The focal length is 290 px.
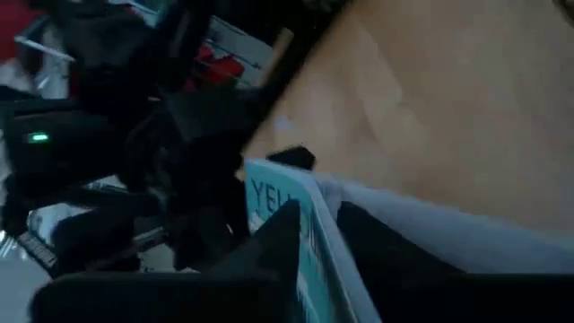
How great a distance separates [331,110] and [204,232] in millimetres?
260

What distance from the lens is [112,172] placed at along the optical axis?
223 millimetres

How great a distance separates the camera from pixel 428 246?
0.102 metres

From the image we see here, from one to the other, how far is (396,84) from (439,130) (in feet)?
0.271

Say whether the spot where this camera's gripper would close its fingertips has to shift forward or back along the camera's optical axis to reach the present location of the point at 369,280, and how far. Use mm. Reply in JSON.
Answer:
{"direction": "back", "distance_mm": 38}

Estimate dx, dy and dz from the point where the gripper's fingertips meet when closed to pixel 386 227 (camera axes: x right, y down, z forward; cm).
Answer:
(1.6, 0.0, -2.9)

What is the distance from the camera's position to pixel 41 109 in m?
0.205

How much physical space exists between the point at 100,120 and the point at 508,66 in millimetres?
300

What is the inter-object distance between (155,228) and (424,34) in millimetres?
297

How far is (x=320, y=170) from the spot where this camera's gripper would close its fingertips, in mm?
265

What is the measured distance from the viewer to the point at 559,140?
167 mm

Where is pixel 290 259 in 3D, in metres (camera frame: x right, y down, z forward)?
(0.000, 0.023, 0.068)

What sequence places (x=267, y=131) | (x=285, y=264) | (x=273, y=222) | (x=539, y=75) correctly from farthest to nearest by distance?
(x=267, y=131) → (x=539, y=75) → (x=273, y=222) → (x=285, y=264)

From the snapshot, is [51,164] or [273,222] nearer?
[273,222]

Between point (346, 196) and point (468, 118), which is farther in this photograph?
point (468, 118)

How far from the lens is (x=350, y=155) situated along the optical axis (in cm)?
32.9

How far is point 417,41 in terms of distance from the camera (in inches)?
11.63

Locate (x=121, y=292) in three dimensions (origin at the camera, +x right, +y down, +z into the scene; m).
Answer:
(-0.020, 0.016, 0.035)

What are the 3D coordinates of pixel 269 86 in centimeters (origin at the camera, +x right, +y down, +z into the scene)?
(-3.8, -14.0, 54.3)

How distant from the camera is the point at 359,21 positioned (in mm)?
410

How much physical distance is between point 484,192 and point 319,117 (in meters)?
0.258

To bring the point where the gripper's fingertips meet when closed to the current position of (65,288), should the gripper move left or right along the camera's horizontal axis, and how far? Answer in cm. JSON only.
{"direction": "left", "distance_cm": 3.8}

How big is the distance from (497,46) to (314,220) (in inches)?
8.77

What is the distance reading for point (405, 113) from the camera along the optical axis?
0.277 meters

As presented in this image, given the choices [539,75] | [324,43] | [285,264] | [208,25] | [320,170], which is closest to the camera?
[285,264]

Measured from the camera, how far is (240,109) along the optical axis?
0.193m

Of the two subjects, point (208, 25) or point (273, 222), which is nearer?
point (273, 222)
